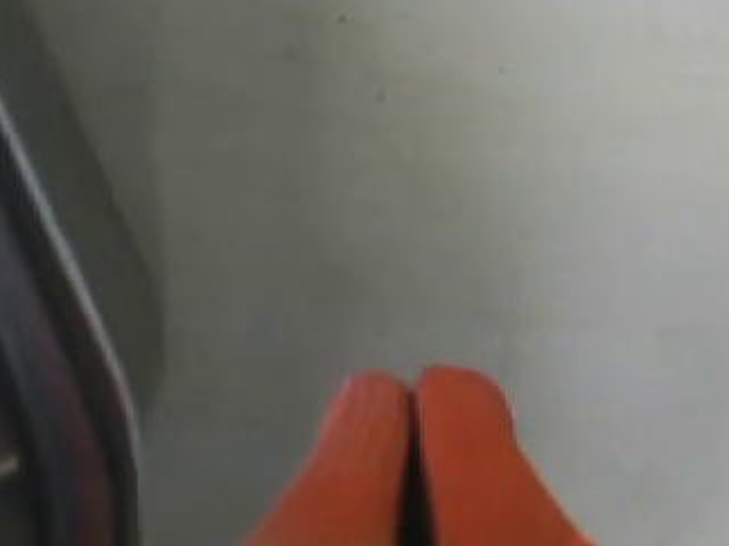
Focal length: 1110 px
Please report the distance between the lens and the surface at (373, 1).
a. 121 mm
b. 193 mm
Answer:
b. 193 mm
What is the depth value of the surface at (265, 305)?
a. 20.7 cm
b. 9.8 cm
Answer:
a. 20.7 cm
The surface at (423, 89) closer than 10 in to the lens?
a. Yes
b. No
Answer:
a. Yes
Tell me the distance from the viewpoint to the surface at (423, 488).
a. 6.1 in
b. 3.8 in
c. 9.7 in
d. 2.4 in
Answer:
b. 3.8 in
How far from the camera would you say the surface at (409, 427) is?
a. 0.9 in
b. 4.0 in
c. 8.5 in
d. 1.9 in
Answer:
b. 4.0 in
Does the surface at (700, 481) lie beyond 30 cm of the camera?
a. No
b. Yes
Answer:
a. No
